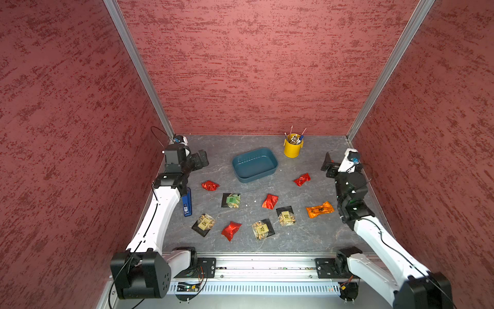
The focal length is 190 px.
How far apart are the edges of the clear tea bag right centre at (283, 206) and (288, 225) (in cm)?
8.7
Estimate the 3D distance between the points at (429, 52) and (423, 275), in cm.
78.0
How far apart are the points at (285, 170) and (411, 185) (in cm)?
56.0
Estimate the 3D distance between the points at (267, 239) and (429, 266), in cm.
62.7
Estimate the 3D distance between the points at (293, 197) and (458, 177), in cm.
60.1
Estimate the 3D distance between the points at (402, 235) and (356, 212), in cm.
47.5
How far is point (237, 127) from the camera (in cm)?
122.7
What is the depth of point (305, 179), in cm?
99.2
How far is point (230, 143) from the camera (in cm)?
119.5
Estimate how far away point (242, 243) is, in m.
0.820
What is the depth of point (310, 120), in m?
1.186
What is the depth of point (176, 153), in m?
0.583
